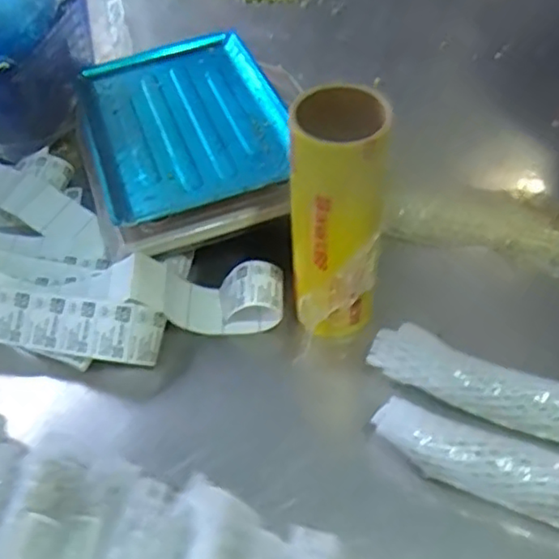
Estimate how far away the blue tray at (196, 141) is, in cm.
80.1
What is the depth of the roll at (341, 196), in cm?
61.8
